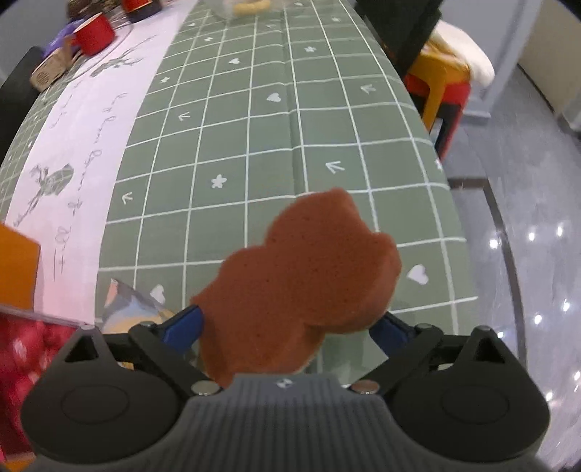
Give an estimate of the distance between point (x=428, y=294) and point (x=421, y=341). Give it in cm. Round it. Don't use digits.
Eleven centimetres.
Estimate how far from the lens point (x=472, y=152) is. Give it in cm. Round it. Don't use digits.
One hundred four centimetres.
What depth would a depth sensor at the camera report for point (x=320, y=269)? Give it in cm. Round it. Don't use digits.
Twelve centimetres.
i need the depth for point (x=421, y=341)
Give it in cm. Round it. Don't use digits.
Eight centimetres.
